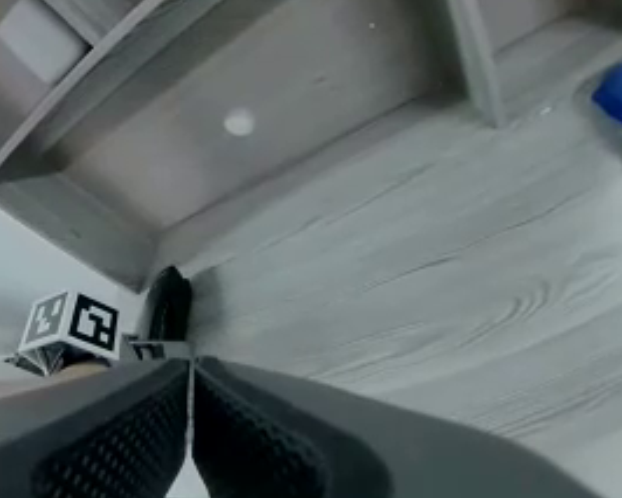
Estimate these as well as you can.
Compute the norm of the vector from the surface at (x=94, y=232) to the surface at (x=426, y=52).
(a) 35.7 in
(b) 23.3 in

b

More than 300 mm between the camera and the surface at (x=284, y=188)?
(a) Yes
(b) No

a

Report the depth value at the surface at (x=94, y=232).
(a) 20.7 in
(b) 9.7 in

a

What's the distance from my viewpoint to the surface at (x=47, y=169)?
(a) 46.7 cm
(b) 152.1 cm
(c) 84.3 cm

a

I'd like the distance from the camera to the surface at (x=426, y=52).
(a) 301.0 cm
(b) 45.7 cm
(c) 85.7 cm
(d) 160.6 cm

b

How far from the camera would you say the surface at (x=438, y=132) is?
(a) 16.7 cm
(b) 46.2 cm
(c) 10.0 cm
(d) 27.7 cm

b

